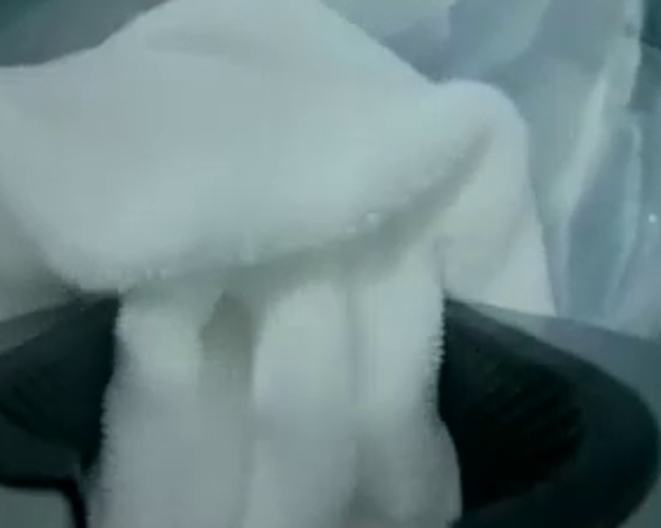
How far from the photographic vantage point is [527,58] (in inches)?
5.26

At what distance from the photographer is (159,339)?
0.08 meters

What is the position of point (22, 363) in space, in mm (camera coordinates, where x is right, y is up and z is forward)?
(-52, -22, 53)

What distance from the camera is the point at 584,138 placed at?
138 mm

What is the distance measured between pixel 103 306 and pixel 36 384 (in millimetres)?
24

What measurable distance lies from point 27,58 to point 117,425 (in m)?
0.16

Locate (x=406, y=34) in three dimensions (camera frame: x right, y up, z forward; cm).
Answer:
(3.5, 9.1, 12.7)

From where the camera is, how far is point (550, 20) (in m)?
0.13

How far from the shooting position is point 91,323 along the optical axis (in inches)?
2.75

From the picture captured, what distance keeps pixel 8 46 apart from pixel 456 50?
0.700 feet

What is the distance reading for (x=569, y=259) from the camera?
0.455ft

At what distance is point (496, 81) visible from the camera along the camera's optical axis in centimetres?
13.2

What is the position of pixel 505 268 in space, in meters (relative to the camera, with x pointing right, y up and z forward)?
(0.046, -0.003, 0.095)

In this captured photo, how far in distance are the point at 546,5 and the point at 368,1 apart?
0.302ft

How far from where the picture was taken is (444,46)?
5.07 inches

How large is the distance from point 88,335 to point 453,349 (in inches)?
3.11

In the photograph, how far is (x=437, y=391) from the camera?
92 mm
